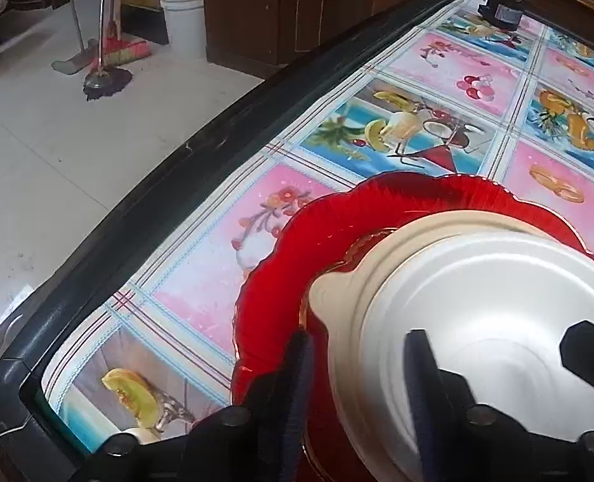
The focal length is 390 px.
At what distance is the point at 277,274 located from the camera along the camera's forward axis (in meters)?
0.164

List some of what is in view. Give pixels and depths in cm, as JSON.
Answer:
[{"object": "white plate", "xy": [502, 306], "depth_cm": 14.9}, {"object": "large red scalloped plate", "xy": [288, 268], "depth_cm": 16.7}, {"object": "cream plate", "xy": [338, 293], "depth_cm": 15.1}]

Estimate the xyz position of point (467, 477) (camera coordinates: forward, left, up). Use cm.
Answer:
(6.1, -3.1, -4.7)

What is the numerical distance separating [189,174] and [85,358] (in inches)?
5.50

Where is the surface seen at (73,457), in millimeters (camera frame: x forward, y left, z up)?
(149, 116, -105)

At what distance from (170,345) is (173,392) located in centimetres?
2.5

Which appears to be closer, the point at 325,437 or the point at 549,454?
the point at 549,454

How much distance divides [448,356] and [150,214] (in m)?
0.194

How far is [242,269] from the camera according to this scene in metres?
0.220

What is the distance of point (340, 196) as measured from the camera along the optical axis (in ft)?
0.624

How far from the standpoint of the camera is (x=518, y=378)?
139 millimetres

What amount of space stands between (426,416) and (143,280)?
178mm

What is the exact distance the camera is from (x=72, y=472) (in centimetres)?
14.3

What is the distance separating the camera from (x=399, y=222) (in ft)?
0.604

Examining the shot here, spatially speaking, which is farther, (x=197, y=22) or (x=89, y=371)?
(x=197, y=22)

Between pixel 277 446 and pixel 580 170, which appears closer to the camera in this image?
pixel 277 446

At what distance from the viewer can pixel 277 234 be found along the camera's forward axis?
23.4 centimetres

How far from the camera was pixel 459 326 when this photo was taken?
0.148 meters
